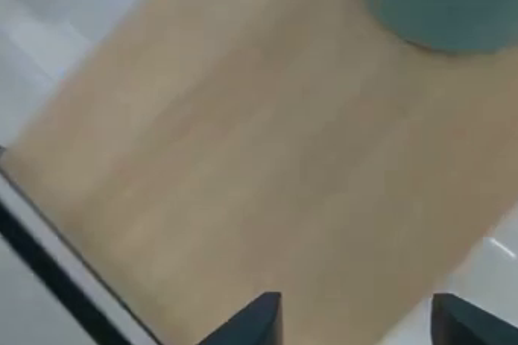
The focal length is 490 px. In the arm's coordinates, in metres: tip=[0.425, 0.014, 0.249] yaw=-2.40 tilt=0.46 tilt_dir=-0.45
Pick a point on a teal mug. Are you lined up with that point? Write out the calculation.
Teal mug: at (457, 3)
Spot straight below the gripper: (392, 291)
Error right in the image ≈ 0.025 m
Error up in the image ≈ 0.102 m
Image right, in the arm's axes = (cos(yaw), sin(yaw)) = (cos(-2.40), sin(-2.40)) = (-0.737, -0.675)
Image up, in the arm's axes = (-sin(yaw), cos(yaw)) = (0.675, -0.737)
Move = error right · image right + error up · image up = 0.025 · (-0.737, -0.675) + 0.102 · (0.675, -0.737) = (0.050, -0.092) m
Target = tip + move = (0.425, 0.014) + (0.050, -0.092) = (0.475, -0.078) m
Distance to move = √(0.050² + (-0.092)²) = 0.105 m
Lined up (within 0.02 m)? 0.105 ≥ 0.02, so no
